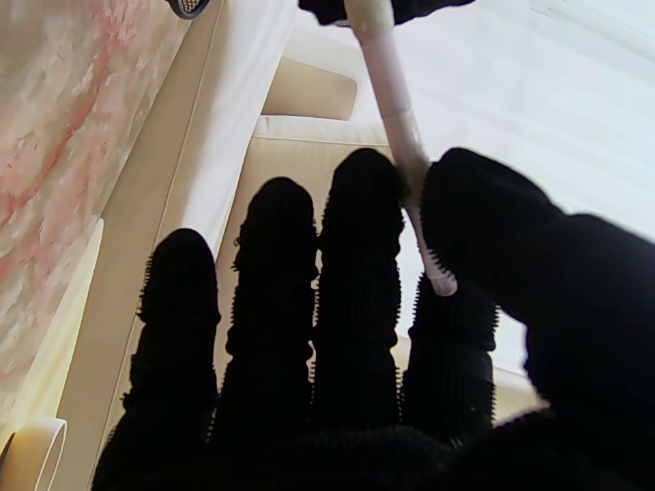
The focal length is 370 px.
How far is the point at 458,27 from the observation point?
0.56 meters

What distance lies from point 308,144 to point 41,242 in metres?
0.33

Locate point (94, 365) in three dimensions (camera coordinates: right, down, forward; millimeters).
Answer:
(-282, 147, 470)

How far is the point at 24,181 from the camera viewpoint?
0.32m

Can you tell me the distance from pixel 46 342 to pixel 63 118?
0.923ft

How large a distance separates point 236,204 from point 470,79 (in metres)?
0.40

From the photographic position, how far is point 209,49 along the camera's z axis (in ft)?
1.75

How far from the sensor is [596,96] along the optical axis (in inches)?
23.31

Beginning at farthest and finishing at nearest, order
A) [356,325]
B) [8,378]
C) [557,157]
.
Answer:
[557,157]
[8,378]
[356,325]

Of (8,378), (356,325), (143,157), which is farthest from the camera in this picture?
(143,157)

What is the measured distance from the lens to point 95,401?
466mm

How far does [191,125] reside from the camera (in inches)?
20.27

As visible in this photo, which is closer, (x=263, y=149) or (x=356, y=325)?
(x=356, y=325)

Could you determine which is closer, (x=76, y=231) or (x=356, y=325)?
(x=356, y=325)

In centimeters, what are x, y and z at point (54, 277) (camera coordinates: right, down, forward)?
(-30.7, 3.6, 43.8)

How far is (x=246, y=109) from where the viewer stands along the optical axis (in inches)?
20.60

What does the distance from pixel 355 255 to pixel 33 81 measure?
0.32 metres

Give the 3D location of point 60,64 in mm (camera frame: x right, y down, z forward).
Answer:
(-212, -145, 307)

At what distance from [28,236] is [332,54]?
1.423ft

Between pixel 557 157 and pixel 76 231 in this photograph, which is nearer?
pixel 76 231

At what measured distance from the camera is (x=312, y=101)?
534mm

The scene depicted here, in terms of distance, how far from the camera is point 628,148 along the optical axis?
23.38 inches

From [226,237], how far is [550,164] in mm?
507
